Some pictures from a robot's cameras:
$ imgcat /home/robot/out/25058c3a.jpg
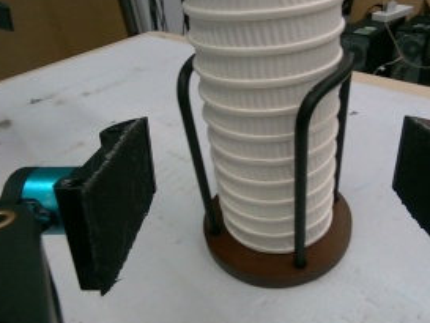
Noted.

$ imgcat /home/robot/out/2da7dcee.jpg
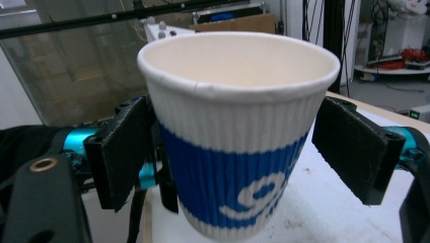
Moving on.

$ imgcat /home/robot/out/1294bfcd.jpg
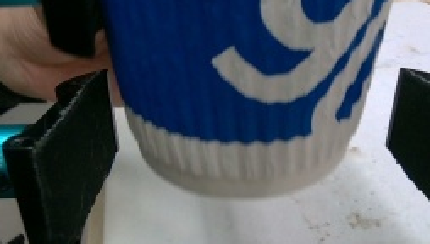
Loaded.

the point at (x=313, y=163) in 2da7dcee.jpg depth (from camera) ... 380 millimeters
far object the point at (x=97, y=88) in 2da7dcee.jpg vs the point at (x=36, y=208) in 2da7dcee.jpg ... the point at (x=97, y=88) in 2da7dcee.jpg
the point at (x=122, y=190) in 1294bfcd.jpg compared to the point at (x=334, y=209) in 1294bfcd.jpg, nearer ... the point at (x=334, y=209) in 1294bfcd.jpg
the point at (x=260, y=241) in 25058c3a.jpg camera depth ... 215 millimeters
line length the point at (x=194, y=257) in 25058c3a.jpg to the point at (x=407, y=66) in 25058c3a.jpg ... 1654 millimeters
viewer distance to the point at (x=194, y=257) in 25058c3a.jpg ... 243 millimeters
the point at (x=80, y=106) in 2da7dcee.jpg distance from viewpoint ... 2141 millimeters
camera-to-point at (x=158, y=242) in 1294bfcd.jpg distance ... 258 millimeters
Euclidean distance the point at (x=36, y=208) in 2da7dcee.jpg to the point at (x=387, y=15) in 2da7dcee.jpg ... 3757 millimeters
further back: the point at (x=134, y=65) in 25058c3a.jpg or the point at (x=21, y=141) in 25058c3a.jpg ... the point at (x=134, y=65) in 25058c3a.jpg
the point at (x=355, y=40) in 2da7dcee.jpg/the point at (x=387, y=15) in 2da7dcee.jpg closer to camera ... the point at (x=355, y=40) in 2da7dcee.jpg
